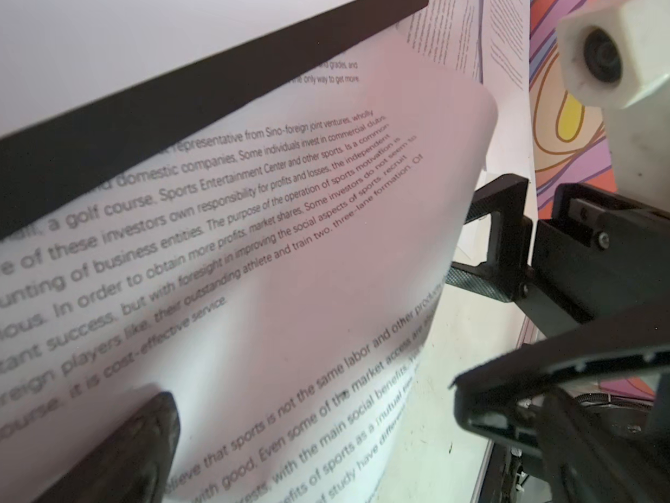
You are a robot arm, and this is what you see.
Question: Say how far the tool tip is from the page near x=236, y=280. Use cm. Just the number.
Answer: 5

